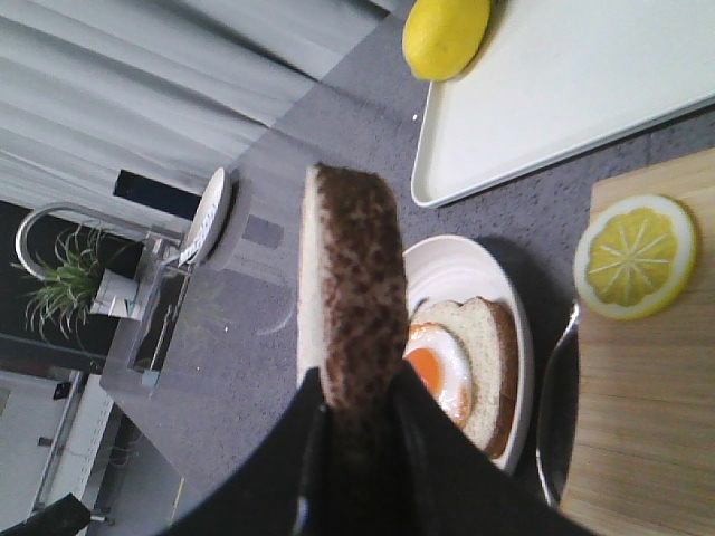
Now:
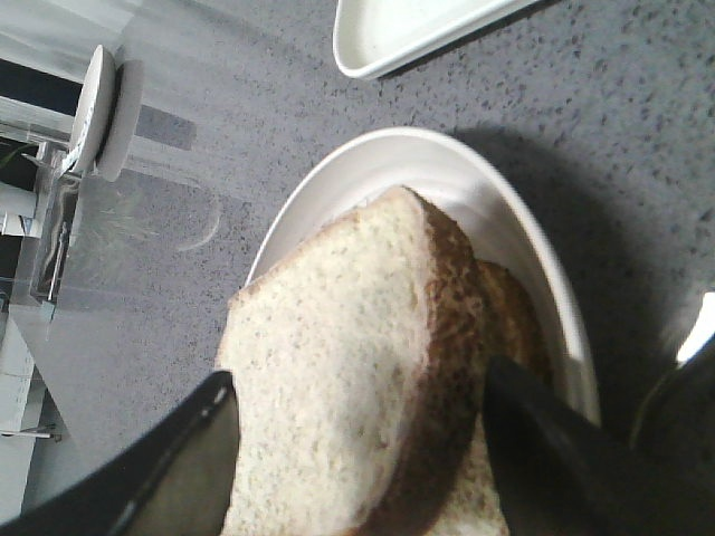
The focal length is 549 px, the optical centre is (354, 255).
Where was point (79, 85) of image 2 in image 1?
[196, 196]
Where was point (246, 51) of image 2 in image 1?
hidden
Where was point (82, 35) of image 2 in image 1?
[207, 160]
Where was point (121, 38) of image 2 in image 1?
[236, 163]
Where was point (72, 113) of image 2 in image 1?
[189, 217]
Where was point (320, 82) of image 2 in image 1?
[400, 206]
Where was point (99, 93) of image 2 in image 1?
[220, 203]
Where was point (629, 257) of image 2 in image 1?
[553, 298]
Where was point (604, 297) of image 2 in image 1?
[542, 317]
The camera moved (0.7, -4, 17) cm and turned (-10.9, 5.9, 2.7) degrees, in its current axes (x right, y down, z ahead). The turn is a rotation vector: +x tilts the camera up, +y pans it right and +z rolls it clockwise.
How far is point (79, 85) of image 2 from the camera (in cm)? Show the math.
Match in image 1: (196, 196)
Lens distortion: small
Without the rotation = (196, 196) rotated by (10.9, -5.9, -2.7) degrees = (119, 92)
Shift in x = 119 − 79 = 40 px
Pixels from centre = 119 − 354 = -235 px
Depth = (focal length × move right − pixels from centre × move ahead) ÷ shift = (549 × 0.7 − (-235) × 17) ÷ 40 = (384.3 − (-3995)) ÷ 40 = 4379.3 ÷ 40 = 109.5 cm
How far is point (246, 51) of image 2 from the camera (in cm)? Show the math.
Match in image 1: hidden, so can't triangulate
Estimated depth ≈ 42.1 cm
